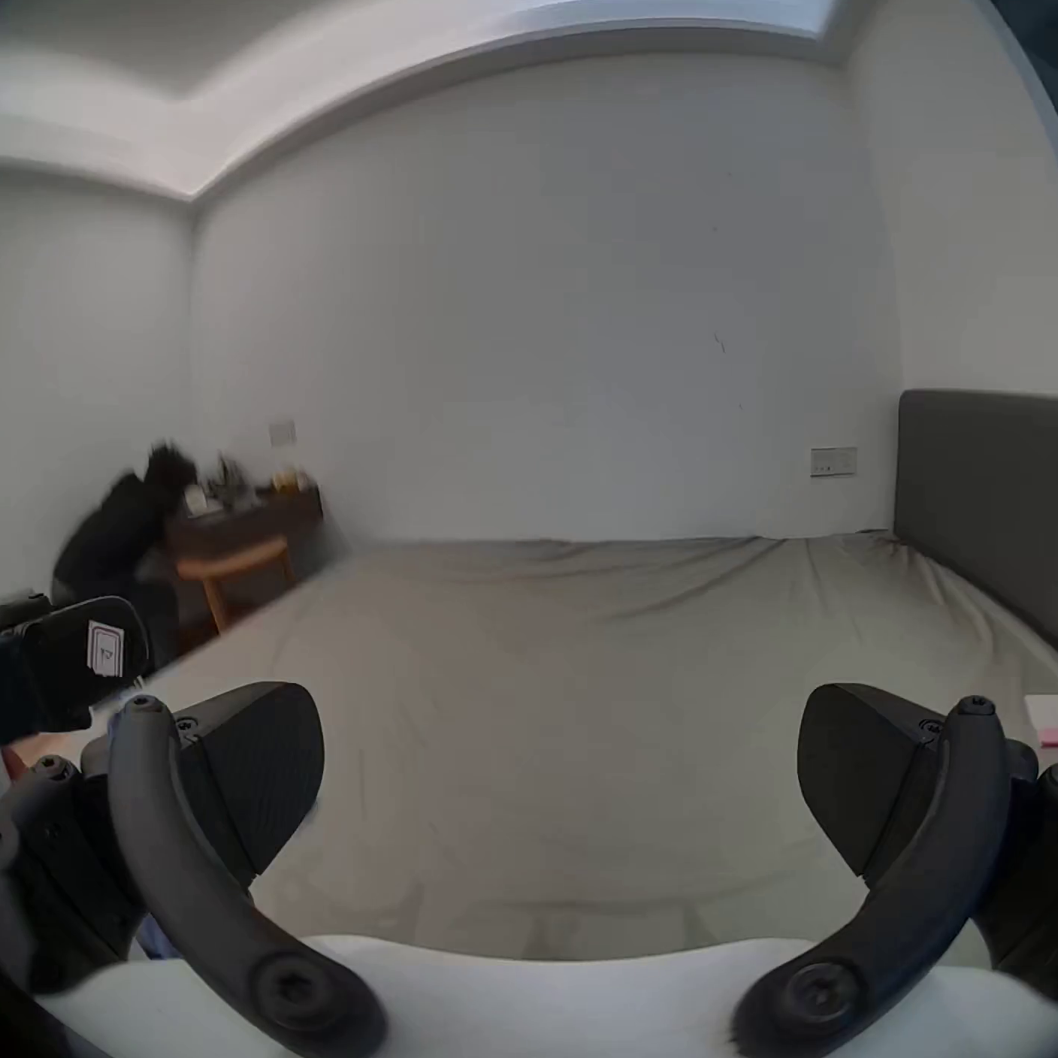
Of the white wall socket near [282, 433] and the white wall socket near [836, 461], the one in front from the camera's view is the white wall socket near [836, 461].
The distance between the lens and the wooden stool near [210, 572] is 1.060 m.
